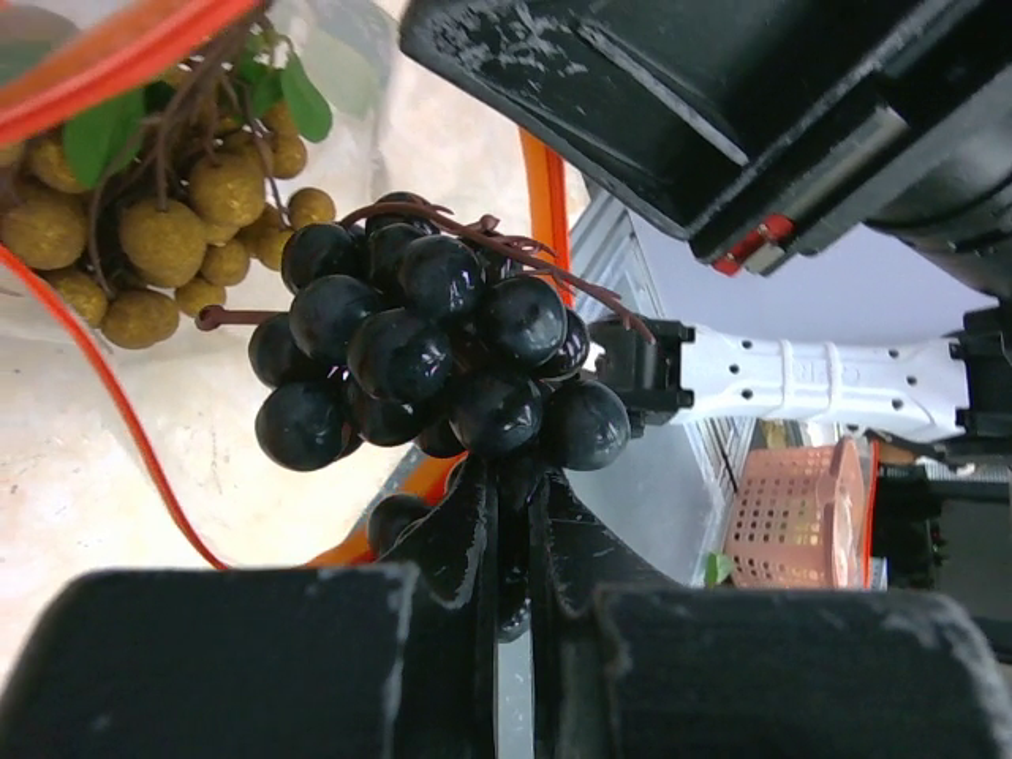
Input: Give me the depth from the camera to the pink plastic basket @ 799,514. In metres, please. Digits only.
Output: 0.964
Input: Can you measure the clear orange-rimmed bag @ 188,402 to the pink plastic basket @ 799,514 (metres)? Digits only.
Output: 0.918
